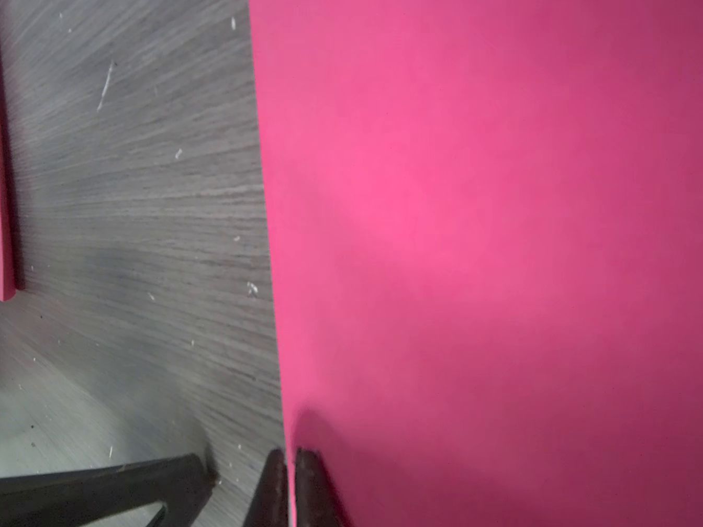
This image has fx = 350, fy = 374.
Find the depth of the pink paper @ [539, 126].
It's about 2.2 inches away.
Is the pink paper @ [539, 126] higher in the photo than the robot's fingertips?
Yes.
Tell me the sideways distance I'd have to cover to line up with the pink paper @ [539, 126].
Close to 1.5 inches to the right.
